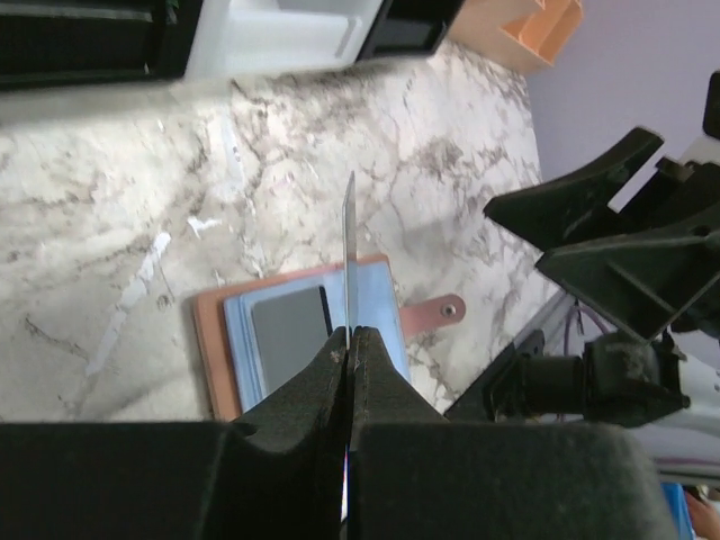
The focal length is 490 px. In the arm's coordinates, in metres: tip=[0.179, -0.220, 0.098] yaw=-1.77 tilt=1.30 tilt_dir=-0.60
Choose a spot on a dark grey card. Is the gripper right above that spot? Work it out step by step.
Dark grey card: at (290, 317)
Spot straight below the gripper: (174, 348)
Offset right in the picture: about 0.057 m
Offset up in the picture: about 0.018 m
Picture right, in the arm's axes = (cos(yaw), sin(yaw)) = (cos(-1.77), sin(-1.77)) = (-0.198, -0.980)
Picture up, in the arm's axes = (-sin(yaw), cos(yaw)) = (0.980, -0.198)
Move = offset right * picture right + offset up * picture up = 0.057 * (-0.198, -0.980) + 0.018 * (0.980, -0.198) = (0.006, -0.059) m
Target = tip + move = (0.179, -0.220) + (0.006, -0.059) = (0.185, -0.279) m
Length of the move = sqrt(0.006^2 + (-0.059)^2) = 0.059 m
Lined up (within 0.02 m)? 0.059 >= 0.02, so no
